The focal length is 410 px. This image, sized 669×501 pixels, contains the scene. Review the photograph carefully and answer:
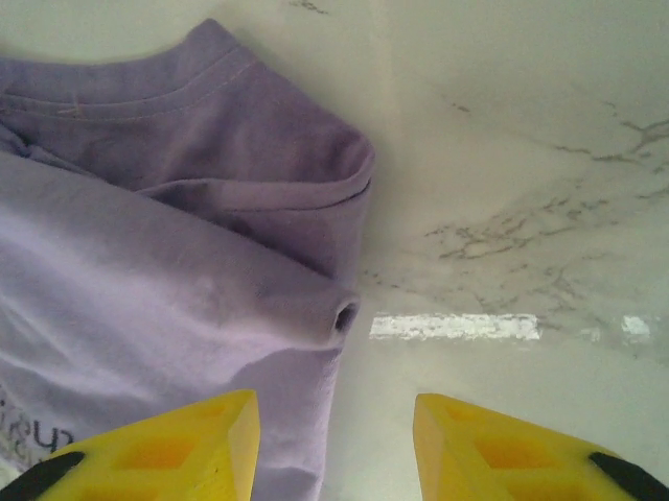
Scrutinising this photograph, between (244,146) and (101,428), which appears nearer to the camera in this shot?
(244,146)

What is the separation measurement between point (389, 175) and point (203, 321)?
2.77 inches

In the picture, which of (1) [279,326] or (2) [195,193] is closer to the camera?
(1) [279,326]

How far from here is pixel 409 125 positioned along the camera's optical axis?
117 mm

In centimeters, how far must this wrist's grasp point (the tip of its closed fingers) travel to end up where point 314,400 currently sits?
4.2

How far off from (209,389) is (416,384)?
2.95 inches

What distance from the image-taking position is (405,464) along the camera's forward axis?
15.9cm

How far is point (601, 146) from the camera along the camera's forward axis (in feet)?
0.340

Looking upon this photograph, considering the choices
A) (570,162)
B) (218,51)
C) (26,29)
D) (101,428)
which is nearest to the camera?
(570,162)

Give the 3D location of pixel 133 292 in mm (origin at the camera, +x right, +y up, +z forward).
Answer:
(-63, -12, 129)

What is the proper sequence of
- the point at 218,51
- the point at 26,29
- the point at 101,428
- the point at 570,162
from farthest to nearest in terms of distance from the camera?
the point at 101,428 > the point at 26,29 > the point at 218,51 > the point at 570,162

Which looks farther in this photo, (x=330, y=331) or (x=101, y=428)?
(x=101, y=428)

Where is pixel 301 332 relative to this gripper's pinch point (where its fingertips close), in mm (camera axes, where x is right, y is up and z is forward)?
(-10, 14, 21)

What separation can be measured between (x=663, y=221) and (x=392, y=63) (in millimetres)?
82

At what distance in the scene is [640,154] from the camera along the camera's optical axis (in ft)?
0.333

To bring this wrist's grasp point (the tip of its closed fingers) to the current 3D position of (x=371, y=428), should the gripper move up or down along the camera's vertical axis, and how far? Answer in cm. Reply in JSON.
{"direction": "down", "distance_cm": 3.2}

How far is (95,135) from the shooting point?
0.154m

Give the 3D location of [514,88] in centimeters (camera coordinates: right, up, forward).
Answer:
(4.7, 4.3, 10.6)

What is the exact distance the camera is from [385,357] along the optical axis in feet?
0.480

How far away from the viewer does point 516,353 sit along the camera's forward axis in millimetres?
129

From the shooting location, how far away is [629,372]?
0.120 metres

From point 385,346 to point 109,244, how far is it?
0.311ft

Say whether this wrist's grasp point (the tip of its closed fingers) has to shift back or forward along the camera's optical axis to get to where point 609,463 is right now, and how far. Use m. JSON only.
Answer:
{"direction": "back", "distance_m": 0.032}

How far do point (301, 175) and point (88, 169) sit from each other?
0.092 m

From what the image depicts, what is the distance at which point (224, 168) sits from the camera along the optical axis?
0.137 meters

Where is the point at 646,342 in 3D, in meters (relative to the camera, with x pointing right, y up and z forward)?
(0.089, -0.025, 0.116)
